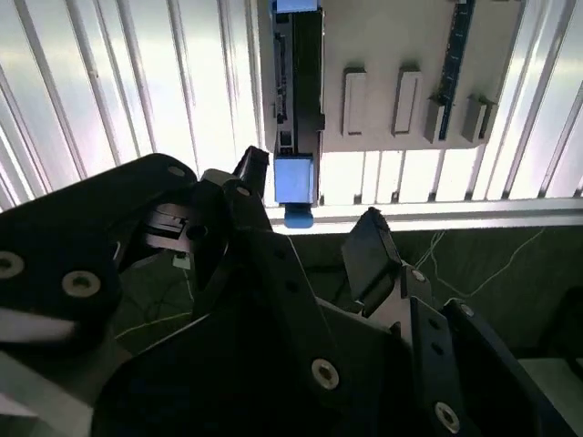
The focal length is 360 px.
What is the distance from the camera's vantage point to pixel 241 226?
0.334 feet

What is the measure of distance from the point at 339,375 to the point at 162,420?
0.03 meters

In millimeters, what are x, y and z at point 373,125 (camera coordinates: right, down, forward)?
(76, -83, 329)

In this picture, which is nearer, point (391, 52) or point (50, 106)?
point (391, 52)

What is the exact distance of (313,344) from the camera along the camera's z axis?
0.07 metres

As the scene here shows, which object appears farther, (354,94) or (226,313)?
(354,94)

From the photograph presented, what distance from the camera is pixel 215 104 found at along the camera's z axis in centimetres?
32.6

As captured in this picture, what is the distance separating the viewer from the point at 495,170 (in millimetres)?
367

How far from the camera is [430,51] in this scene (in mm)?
296

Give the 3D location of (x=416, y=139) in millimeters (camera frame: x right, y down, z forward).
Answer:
(118, -71, 336)

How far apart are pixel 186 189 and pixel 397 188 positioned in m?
0.31

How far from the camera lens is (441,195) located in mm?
380

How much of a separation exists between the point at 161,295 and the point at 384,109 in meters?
1.46

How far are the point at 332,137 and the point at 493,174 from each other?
0.18 meters

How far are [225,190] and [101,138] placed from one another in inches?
11.15

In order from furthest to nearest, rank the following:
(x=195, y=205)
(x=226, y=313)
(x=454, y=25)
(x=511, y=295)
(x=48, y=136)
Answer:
(x=511, y=295) → (x=48, y=136) → (x=454, y=25) → (x=195, y=205) → (x=226, y=313)

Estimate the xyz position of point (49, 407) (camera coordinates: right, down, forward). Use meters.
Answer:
(-0.039, 0.031, 0.058)

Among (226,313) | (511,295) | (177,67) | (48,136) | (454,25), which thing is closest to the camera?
(226,313)

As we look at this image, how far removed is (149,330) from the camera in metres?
1.68

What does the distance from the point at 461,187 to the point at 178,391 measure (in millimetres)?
378

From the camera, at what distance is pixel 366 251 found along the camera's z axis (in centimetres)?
14.3

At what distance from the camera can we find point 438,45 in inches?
11.56

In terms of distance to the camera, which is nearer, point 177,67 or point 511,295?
point 177,67
